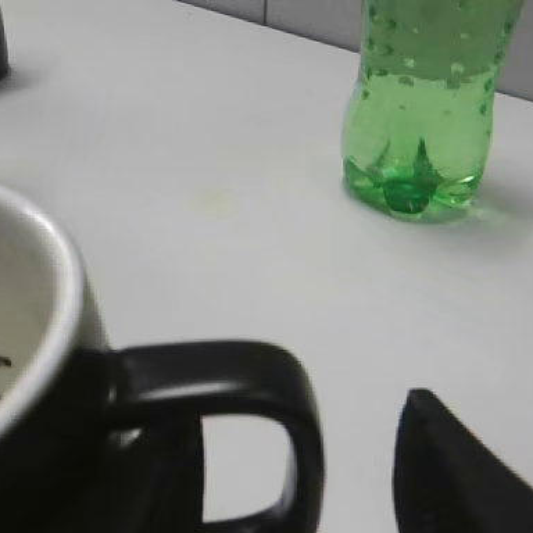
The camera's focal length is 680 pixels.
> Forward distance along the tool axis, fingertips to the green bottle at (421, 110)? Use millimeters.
Approximately 158 millimetres.
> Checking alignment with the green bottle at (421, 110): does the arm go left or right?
Right, judging by the image.
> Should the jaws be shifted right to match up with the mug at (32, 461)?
No
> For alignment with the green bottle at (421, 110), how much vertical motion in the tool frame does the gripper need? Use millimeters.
36 millimetres up in the tool frame.
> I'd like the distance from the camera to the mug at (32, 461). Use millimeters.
Roughly 78 millimetres.
